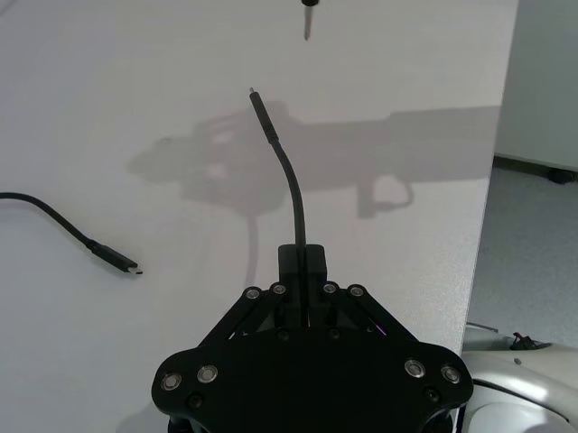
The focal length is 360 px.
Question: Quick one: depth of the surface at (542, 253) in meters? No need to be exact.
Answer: Approx. 1.11 m.

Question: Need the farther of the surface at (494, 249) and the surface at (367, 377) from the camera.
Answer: The surface at (494, 249).

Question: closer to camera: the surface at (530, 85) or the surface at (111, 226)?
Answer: The surface at (111, 226).

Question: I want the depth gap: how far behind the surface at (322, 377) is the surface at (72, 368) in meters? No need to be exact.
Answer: Approx. 0.10 m.

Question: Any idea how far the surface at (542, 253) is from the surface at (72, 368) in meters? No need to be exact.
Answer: Approx. 1.30 m.

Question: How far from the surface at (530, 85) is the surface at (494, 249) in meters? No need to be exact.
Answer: Approx. 0.49 m.

